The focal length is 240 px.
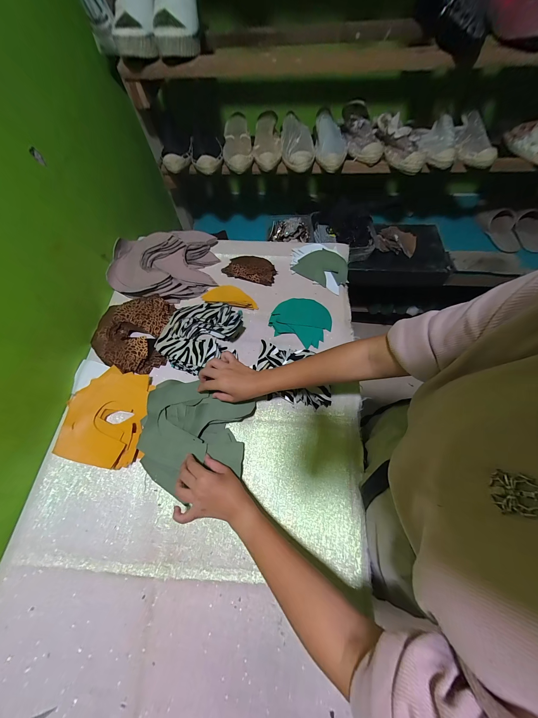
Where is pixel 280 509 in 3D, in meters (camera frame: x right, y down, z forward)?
(0.020, 0.270, 0.436)

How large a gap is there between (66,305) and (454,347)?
26.42 inches

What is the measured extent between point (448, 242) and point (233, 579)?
1.107 metres

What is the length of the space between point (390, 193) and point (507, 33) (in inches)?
20.42

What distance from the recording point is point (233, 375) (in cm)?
45.1

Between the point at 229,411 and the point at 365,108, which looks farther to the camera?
the point at 365,108

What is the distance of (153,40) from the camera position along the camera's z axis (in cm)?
49.5

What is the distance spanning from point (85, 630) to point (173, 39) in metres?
1.058

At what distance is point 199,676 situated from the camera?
351 millimetres

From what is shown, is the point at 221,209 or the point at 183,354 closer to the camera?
the point at 183,354

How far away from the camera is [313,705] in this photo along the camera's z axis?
1.077 ft

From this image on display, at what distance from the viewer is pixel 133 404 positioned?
51.2 centimetres

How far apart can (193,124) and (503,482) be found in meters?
0.945

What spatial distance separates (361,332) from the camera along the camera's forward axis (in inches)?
55.48

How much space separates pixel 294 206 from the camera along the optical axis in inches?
40.30

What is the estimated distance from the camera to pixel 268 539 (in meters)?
0.326

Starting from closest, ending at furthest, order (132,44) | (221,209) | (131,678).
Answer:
(131,678)
(132,44)
(221,209)

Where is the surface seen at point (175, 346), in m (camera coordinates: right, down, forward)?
(-0.200, -0.026, 0.520)

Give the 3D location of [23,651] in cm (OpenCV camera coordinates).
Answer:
(-36.7, 43.7, 36.4)

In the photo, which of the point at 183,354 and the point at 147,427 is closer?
the point at 147,427

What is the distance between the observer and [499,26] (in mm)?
422

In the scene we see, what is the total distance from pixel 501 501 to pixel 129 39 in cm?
90.4

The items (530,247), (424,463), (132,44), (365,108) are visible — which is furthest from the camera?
(530,247)
